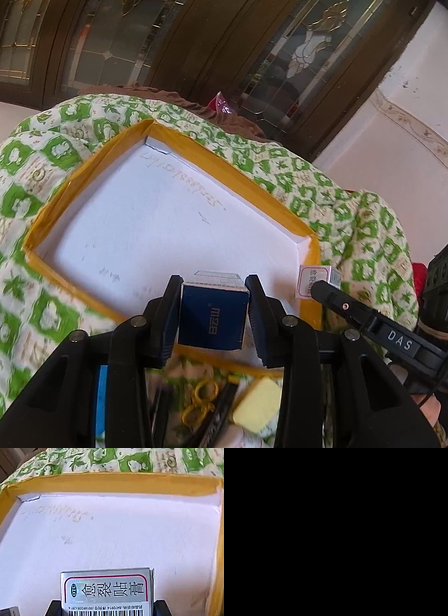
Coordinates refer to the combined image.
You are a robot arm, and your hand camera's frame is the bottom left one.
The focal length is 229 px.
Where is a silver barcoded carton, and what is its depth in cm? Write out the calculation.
Location: (107, 602)
Edges: (61, 605), (153, 601)
Size in the image = √((153 - 61)² + (605 - 601)²) = 92 px
Actual size ≈ 4.6 cm
Depth = focal length × actual size / size in the image = 229 × 4.6 / 92 = 11.4 cm
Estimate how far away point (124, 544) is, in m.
0.245
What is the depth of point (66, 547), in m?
0.273
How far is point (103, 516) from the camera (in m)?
0.275
